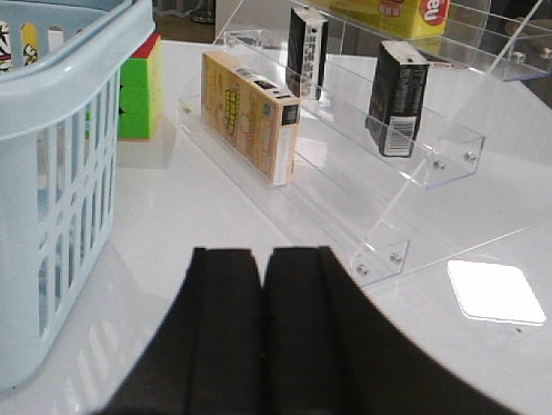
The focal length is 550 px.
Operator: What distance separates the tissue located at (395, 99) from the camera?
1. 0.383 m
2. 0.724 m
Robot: 1. 0.383 m
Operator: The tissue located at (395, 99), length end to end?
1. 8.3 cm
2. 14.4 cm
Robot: 1. 8.3 cm
